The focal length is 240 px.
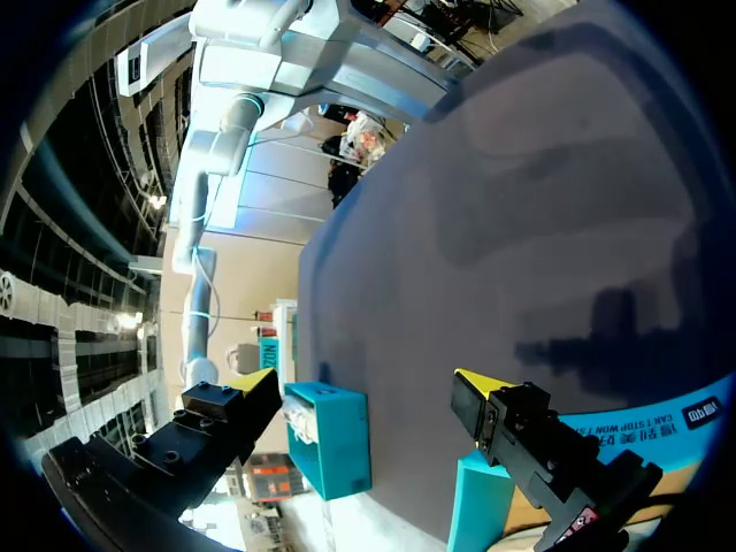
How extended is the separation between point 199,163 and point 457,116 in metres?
0.639

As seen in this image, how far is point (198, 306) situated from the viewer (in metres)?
0.606

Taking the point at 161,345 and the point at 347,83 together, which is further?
the point at 161,345

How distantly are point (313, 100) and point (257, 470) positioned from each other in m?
4.770

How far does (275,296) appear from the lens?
2.326 metres

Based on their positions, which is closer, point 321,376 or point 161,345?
point 321,376

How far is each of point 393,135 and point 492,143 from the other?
208.0 cm

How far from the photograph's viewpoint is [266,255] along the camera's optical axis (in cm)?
228.7

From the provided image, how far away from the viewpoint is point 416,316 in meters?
0.463

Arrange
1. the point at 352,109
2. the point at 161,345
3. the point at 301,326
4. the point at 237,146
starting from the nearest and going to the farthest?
the point at 237,146 < the point at 301,326 < the point at 161,345 < the point at 352,109

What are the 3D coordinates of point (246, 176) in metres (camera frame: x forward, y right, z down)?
(2.306, -1.339, -1.176)

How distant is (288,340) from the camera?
1.934m

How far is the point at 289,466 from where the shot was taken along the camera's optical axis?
329.8 centimetres

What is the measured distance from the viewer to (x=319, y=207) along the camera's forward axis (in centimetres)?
276.4

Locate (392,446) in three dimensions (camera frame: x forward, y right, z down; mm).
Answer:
(460, 60, 376)

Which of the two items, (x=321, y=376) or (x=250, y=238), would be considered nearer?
(x=321, y=376)

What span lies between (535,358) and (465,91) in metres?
0.517

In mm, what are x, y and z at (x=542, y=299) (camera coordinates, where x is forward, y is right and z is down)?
(253, 226, 23)

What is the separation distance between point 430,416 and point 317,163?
3.100 metres

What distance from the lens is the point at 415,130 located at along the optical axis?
0.510 metres

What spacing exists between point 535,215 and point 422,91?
2.350 feet

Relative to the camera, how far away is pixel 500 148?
0.311 meters

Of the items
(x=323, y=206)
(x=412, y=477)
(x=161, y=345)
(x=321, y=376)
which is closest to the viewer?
(x=412, y=477)
